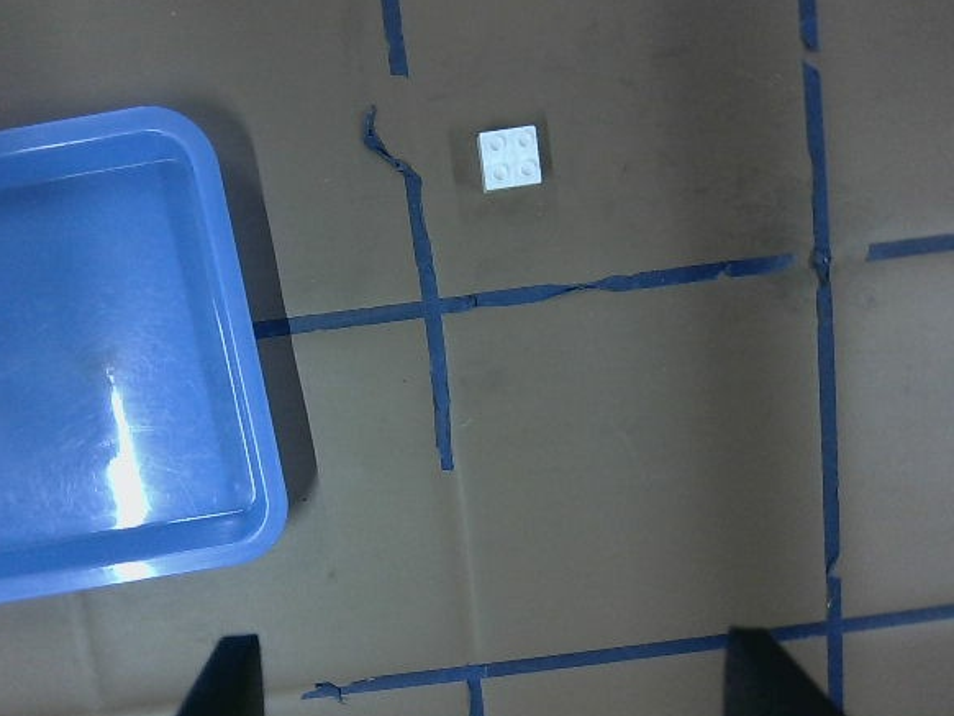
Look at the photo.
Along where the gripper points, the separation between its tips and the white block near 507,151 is 28.2 cm.
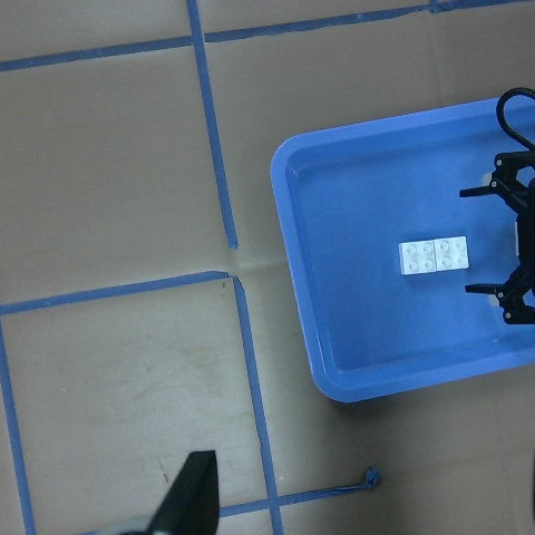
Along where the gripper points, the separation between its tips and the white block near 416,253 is 35.7 cm.
